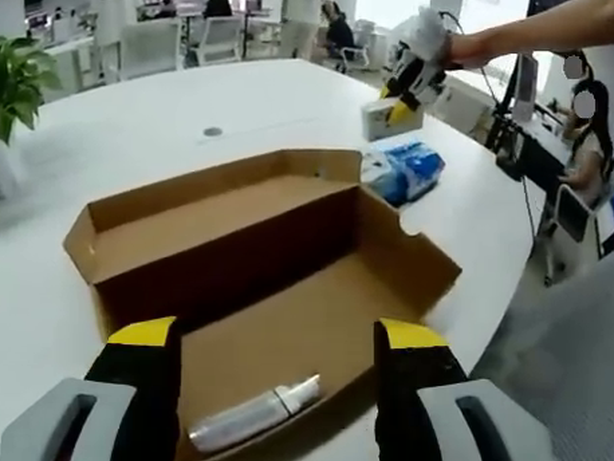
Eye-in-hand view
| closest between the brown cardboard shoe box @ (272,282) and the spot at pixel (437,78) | the brown cardboard shoe box @ (272,282) |
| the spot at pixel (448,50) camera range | 33.0 cm |
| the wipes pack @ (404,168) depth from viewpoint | 42.9 cm |
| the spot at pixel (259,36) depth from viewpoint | 363.1 cm |
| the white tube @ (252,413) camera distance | 18.8 cm |
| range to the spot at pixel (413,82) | 41.5 cm |
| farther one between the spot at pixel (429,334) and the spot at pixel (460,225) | the spot at pixel (460,225) |
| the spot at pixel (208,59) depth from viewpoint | 221.1 cm |
